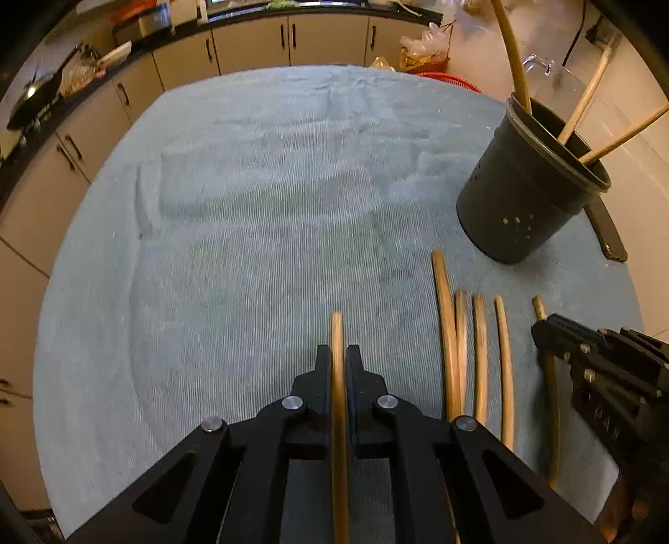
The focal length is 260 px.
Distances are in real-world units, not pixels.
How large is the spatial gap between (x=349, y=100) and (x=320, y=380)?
284 mm

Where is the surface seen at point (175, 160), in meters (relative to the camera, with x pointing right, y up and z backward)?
(-0.149, 0.120, -0.186)

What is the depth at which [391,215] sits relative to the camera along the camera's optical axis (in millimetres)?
166

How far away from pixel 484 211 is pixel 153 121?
0.39 metres

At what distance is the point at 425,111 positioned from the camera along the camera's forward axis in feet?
0.78

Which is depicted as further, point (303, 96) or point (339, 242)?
point (303, 96)

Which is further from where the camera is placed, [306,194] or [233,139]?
[233,139]

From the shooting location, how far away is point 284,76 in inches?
10.37

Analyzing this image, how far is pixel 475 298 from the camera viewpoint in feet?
0.47

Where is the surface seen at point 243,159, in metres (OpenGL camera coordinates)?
(-0.075, 0.105, -0.184)

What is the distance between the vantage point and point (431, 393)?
122 mm

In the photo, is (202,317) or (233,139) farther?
(233,139)

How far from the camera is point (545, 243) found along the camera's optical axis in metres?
0.17

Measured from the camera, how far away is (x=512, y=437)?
10.6cm

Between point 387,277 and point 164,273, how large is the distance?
0.462ft

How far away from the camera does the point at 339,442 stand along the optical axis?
0.11 meters

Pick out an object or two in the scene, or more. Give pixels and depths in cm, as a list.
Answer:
- holder (531, 184): 10.0 cm
- long wooden stick (337, 331): 13.1 cm
- blue towel (251, 209): 16.2 cm

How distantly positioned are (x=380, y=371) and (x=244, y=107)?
0.29 metres
